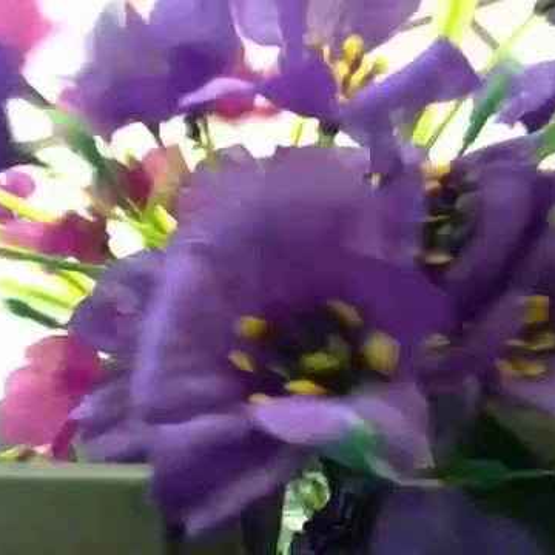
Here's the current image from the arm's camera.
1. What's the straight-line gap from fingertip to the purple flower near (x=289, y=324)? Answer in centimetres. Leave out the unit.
4.2
